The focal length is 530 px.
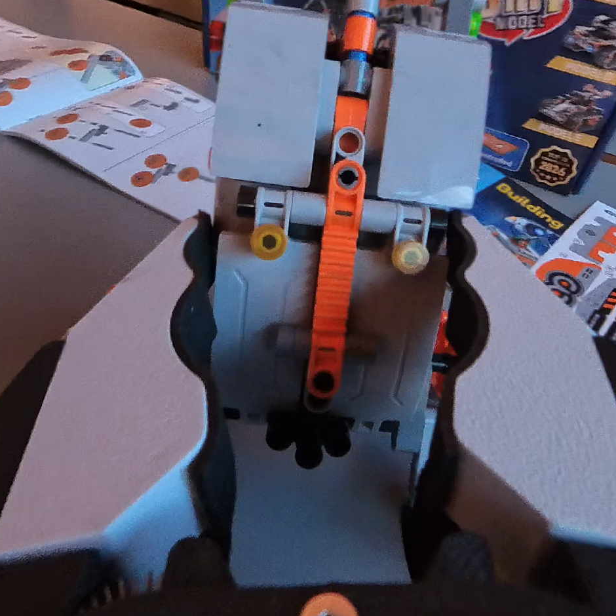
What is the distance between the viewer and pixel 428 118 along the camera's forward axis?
11.5cm

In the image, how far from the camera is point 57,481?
7.2cm

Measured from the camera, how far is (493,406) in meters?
0.078

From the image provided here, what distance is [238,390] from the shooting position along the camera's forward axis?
0.141 meters

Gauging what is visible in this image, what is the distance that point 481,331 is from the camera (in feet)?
0.301

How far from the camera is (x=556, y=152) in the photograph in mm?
346
